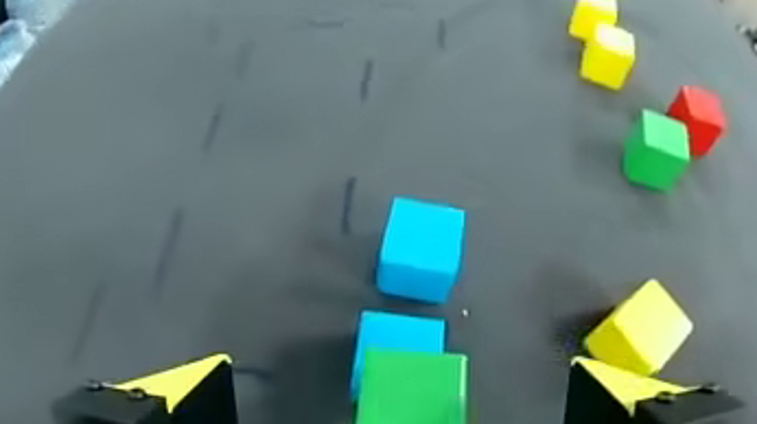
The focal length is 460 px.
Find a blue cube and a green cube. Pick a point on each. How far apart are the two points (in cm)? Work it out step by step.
Blue cube: pixel (418, 256), depth ≈ 17.8 cm
Green cube: pixel (410, 392), depth ≈ 12.2 cm
Gap in the image plane ≈ 3.2 cm
Depth gap = 17.8 − 12.2 = 5.6 cm
Total distance = √(gap in the image plane² + depth gap²) = √(3.2² + 5.6²) = 6.4 cm
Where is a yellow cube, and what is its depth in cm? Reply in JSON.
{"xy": [644, 333], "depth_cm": 16.3}
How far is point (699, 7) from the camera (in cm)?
39.5
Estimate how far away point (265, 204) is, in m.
0.221
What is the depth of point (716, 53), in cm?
34.5
